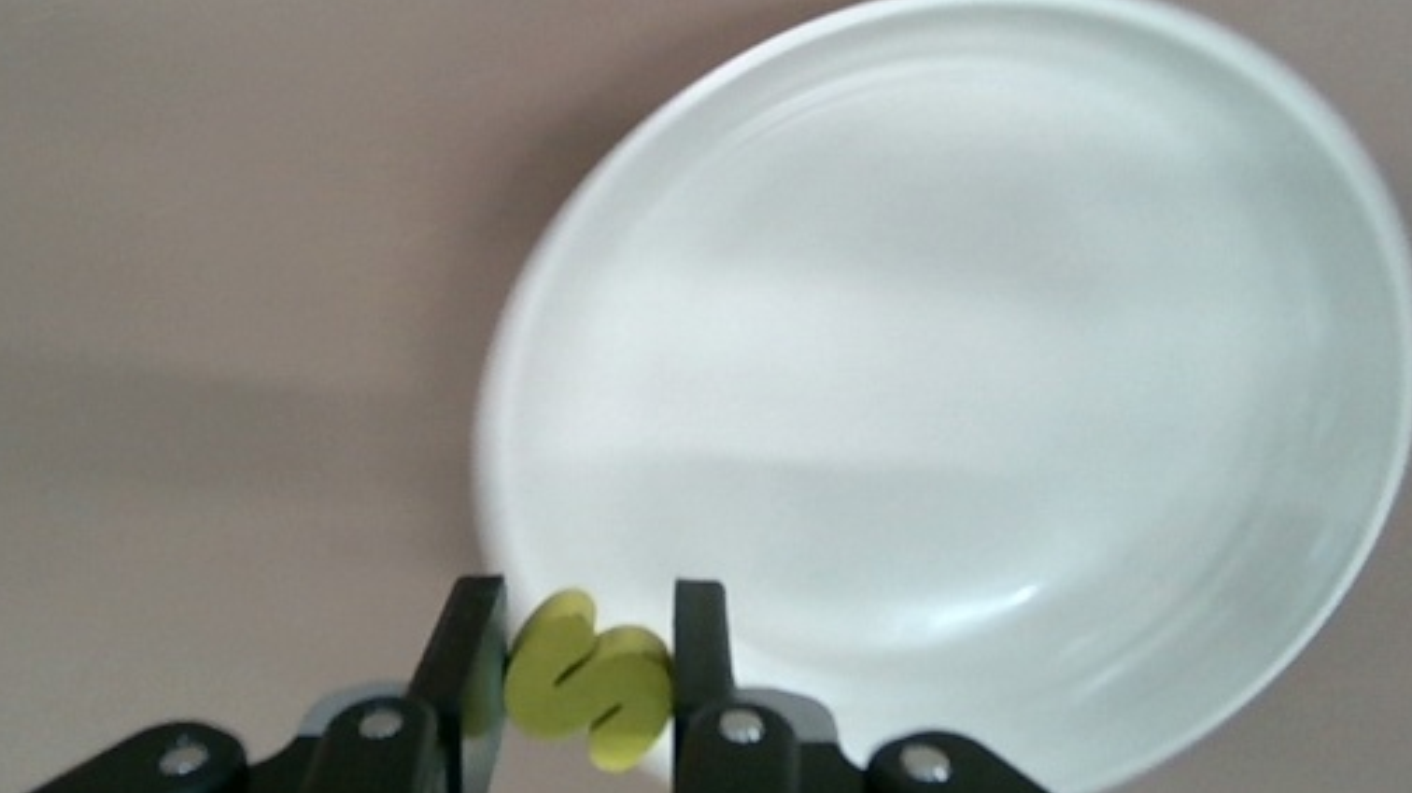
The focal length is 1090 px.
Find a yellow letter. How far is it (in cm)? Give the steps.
Location: (567, 682)
Opposite edges: (564, 735), (616, 629)
Size in the image = sqrt((616 - 564)^2 + (735 - 629)^2) = 118 px
Real size ≈ 1.6 cm
Distance from the camera = focal length * real size / size in the image = 1090 * 1.6 / 118 = 14.8 cm
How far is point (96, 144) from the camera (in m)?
0.23
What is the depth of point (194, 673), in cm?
27.0
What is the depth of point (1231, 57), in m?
0.21
